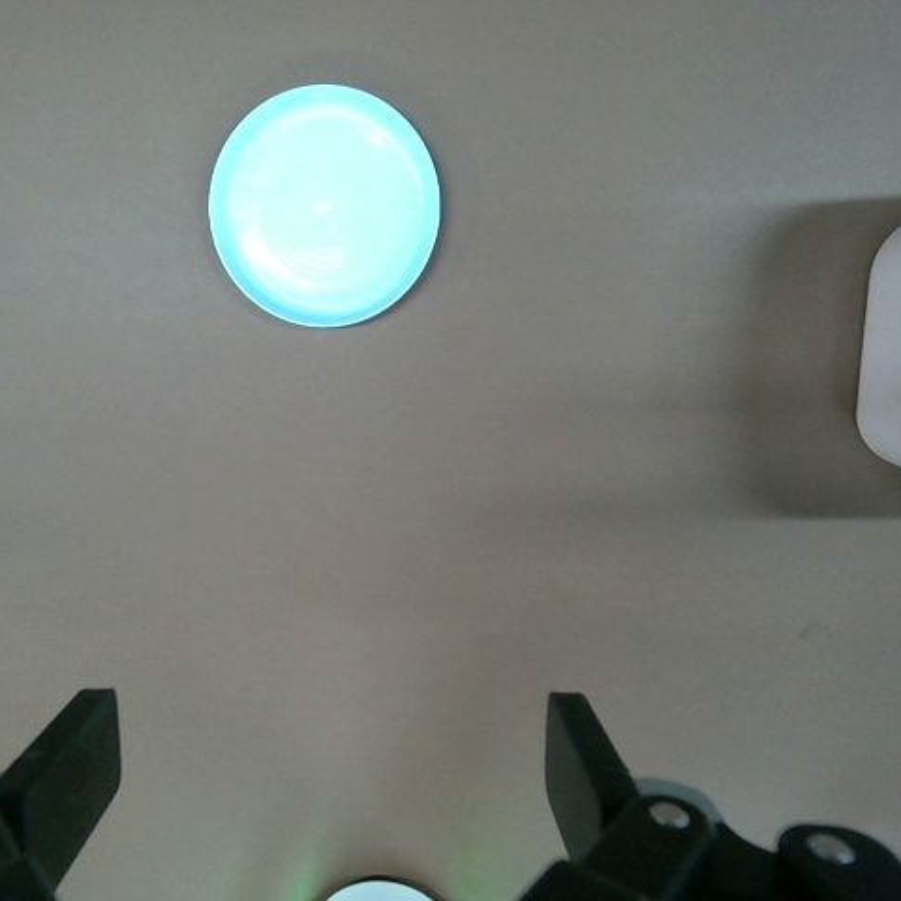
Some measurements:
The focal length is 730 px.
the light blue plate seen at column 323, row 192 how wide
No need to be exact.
It's about 7 inches across.

